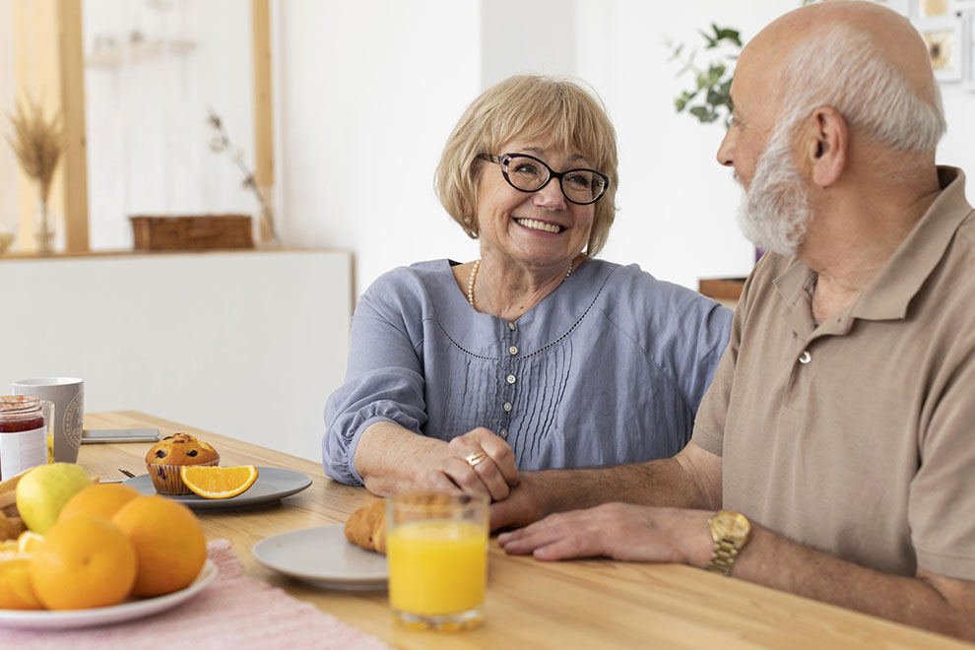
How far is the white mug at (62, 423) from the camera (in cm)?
166.5
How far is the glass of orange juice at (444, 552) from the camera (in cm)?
96.7
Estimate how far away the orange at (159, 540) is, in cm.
97.1
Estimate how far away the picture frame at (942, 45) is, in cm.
285.2
